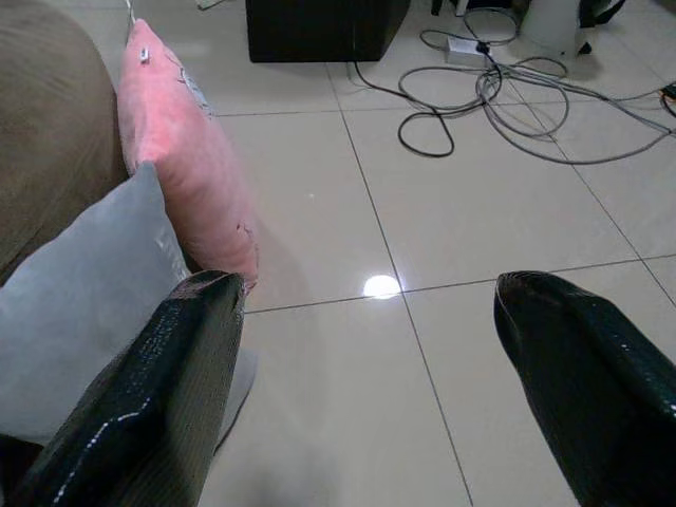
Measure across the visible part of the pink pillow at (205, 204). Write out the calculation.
Real size ≈ 39.5 cm
Edges: (124, 58), (252, 288)
Size in the image = √((252 - 124)² + (288 - 58)²) = 263 px
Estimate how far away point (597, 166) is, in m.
1.036
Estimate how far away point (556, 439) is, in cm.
7.9
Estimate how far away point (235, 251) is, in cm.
67.1
